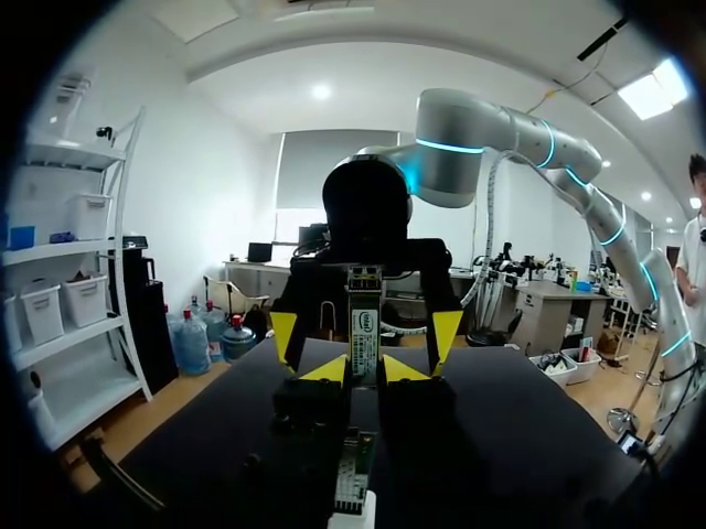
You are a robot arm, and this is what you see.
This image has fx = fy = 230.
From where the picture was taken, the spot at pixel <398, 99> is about 1.93 m away.
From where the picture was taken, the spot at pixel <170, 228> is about 1.50 m away.
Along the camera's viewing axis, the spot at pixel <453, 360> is 0.49 m out.
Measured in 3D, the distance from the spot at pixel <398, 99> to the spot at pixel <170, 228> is 2.55 m.
